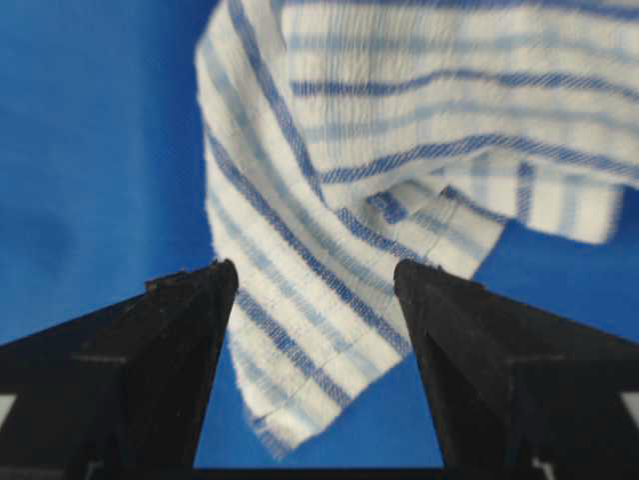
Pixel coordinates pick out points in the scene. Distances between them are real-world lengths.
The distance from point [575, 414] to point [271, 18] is 6.8 inches.
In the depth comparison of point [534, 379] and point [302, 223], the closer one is point [534, 379].
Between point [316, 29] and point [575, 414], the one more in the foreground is point [575, 414].
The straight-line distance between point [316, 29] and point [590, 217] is 4.2 inches.
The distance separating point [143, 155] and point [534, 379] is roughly 7.0 inches.
